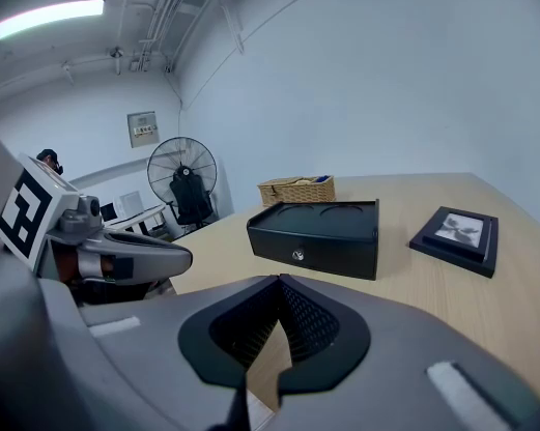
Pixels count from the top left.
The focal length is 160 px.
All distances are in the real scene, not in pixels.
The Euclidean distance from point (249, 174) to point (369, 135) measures 112.3 cm.
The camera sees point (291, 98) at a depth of 90.3 cm.
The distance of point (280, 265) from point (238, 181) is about 152.1 cm.
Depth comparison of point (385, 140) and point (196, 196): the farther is point (196, 196).
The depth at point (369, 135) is 69.1 cm.
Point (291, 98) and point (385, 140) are 67.3 cm apart.
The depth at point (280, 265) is 29.1 cm.
